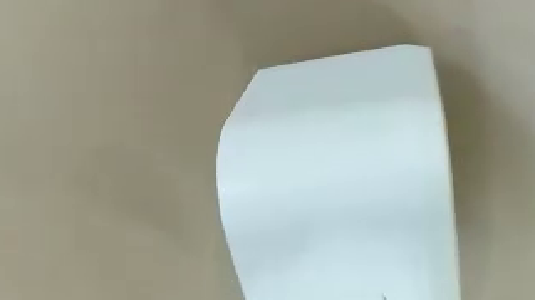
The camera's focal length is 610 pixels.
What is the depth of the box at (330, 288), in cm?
13.4
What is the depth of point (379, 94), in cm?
13.0
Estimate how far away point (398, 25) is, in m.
0.17
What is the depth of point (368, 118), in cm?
12.2
